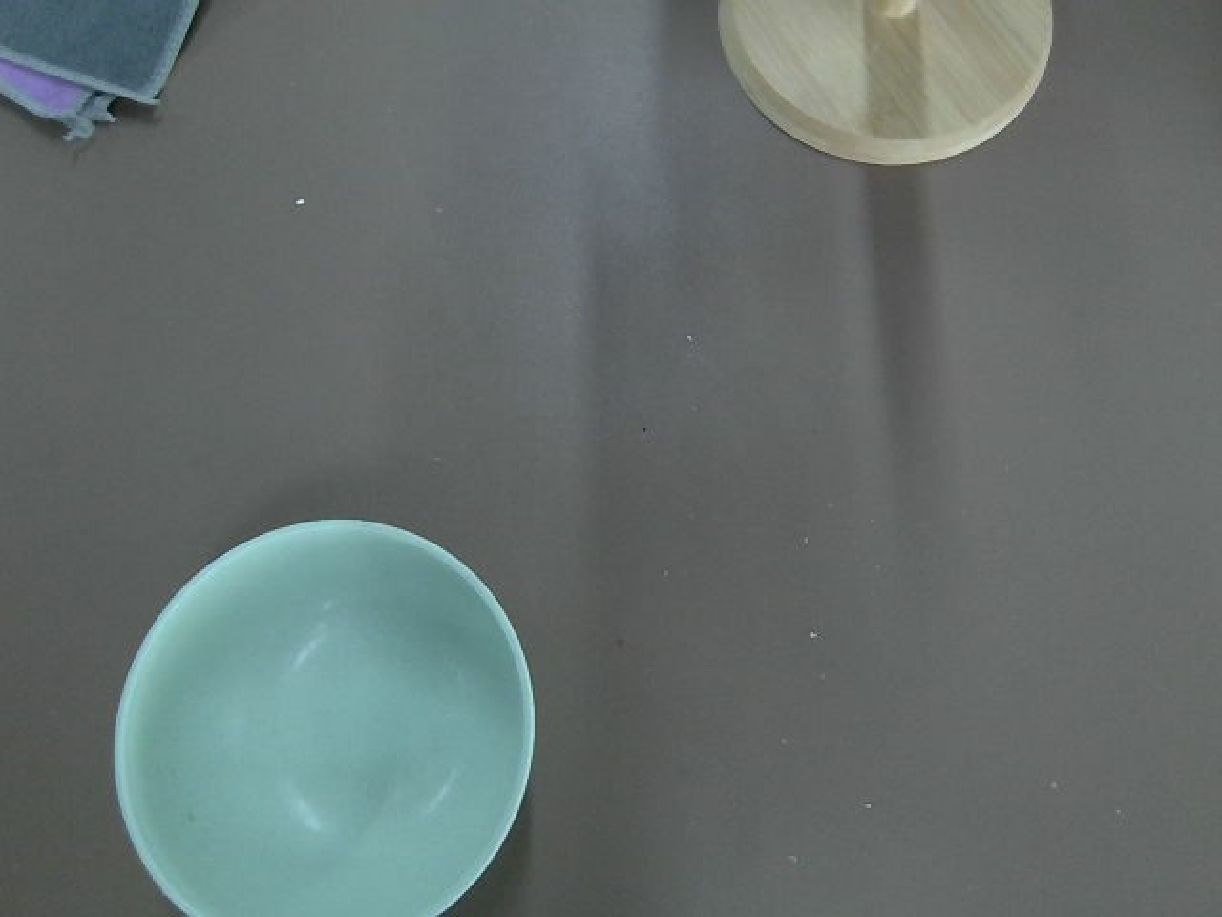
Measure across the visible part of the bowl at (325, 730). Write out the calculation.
Physical size ≈ 13.5 cm
Edges: (117, 718), (533, 718)
Apparent size = 533 − 117 = 416 px
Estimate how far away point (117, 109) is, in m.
0.402
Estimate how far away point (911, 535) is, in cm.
35.2
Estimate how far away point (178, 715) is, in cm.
30.3
